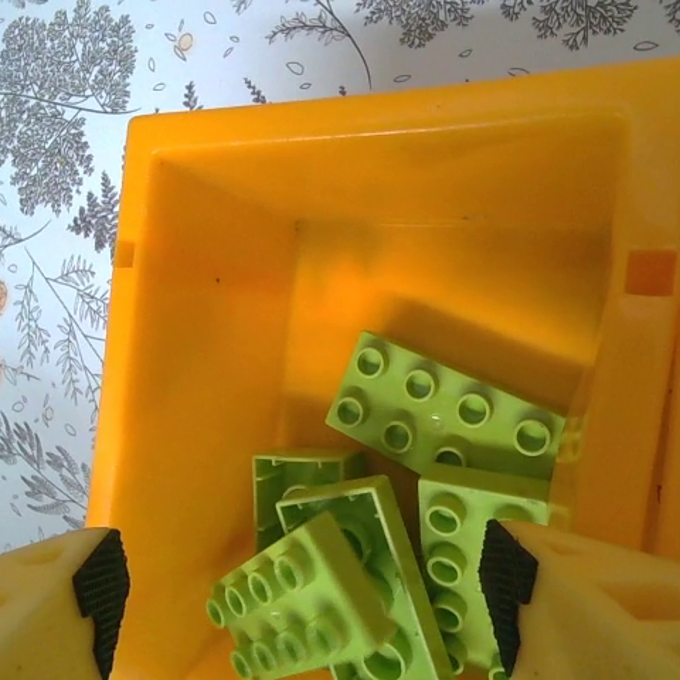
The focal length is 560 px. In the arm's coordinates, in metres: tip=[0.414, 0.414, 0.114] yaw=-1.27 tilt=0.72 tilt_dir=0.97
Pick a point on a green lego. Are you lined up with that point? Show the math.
Green lego: pixel (424, 414)
Spot straight below the gripper: (411, 494)
Error right in the picture ≈ 0.001 m
Error up in the picture ≈ 0.021 m
Picture right, in the arm's axes = (cos(yaw), sin(yaw)) = (cos(-1.27), sin(-1.27)) = (0.296, -0.955)
Picture up, in the arm's axes = (-sin(yaw), cos(yaw)) = (0.955, 0.296)
Move = error right × picture right + error up × picture up = 0.001 × (0.296, -0.955) + 0.021 × (0.955, 0.296) = (0.020, 0.005) m
Target = tip + move = (0.414, 0.414) + (0.020, 0.005) = (0.434, 0.419) m
Length of the move = √(0.020² + 0.005²) = 0.021 m
Lined up (within 0.02 m)? 0.021 ≥ 0.02, so no
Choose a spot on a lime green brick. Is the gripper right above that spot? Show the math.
Lime green brick: pixel (301, 608)
Spot straight below the gripper: (411, 494)
Error right in the picture ≈ -0.024 m
Error up in the picture ≈ -0.027 m
Picture right, in the arm's axes = (cos(yaw), sin(yaw)) = (cos(-1.27), sin(-1.27)) = (0.296, -0.955)
Picture up, in the arm's axes = (-sin(yaw), cos(yaw)) = (0.955, 0.296)
Move = error right × picture right + error up × picture up = -0.024 × (0.296, -0.955) + (-0.027) × (0.955, 0.296) = (-0.033, 0.015) m
Target = tip + move = (0.414, 0.414) + (-0.033, 0.015) = (0.381, 0.429) m
Length of the move = √((-0.033)² + 0.015²) = 0.036 m
Lined up (within 0.02 m)? 0.036 ≥ 0.02, so no
